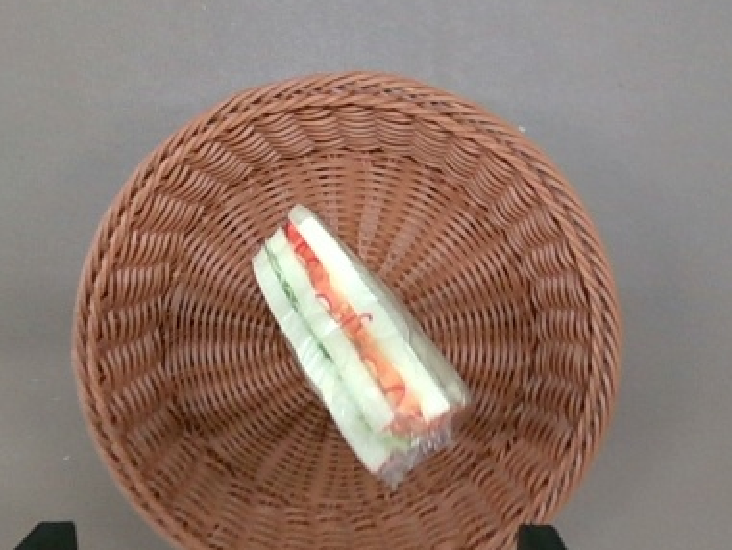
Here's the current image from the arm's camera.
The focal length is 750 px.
The sandwich near <358, 333> to the basket near <183, 462>, how far (inches)?
Answer:
They're about 6.2 inches apart.
In this photo, does the basket near <183, 462> lie less than 10 inches from the point the shot was taken from?
Answer:
No
Need depth of the sandwich near <358, 333> from the camera. In inches, please.
Answer:
Depth: 13.8 inches.
What is the distance between the spot at <581, 133> and the spot at <266, 135>, measured point to point (inches)?
Answer:
Best guess: 7.2 inches.
How far into the scene is the spot at <252, 424>, counting from the camera (inches)?
Answer:
17.6 inches or so.
How far does the camera sit from the spot at <6, 474> (inches)?
Answer:
18.3 inches or so.
distance from camera to the spot at <335, 202> (inches)?
Answer:
16.8 inches.
Please give distance of the spot at <123, 133> from the spot at <429, 460>. In inches, please.
Answer:
It's about 10.4 inches.
